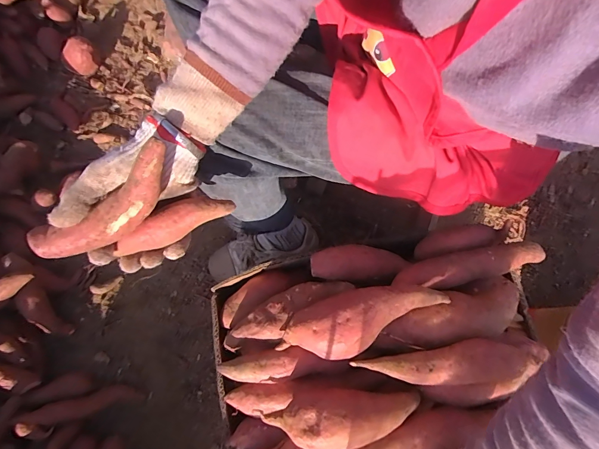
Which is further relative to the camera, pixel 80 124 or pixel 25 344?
pixel 80 124

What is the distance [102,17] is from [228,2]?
2.718 ft

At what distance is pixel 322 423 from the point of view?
0.358 metres

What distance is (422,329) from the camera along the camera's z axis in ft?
1.339

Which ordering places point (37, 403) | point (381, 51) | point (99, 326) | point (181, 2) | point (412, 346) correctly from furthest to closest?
point (99, 326) > point (37, 403) > point (181, 2) > point (412, 346) > point (381, 51)

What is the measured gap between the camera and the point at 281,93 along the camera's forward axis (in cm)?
37.4

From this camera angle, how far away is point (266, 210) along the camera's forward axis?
521mm

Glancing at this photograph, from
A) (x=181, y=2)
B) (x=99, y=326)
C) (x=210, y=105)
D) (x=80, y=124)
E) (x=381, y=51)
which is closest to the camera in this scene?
(x=210, y=105)

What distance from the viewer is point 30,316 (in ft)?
2.097

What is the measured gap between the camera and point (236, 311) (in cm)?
47.3

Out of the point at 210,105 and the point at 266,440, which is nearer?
the point at 210,105

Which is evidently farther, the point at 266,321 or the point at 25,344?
the point at 25,344

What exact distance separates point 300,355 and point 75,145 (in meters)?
0.709

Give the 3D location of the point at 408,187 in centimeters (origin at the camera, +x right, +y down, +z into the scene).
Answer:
(12.7, -4.3, 40.3)

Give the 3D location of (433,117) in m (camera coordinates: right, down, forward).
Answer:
(0.104, -0.083, 0.269)

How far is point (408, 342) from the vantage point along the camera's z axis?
418mm

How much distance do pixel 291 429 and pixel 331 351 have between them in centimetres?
8.9

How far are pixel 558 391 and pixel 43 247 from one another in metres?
0.432

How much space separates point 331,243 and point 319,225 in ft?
0.161

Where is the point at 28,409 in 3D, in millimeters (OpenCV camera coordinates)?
(-475, 324, 609)

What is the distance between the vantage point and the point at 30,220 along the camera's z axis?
0.734m

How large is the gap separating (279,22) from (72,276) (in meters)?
0.659

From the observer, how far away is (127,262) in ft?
1.237
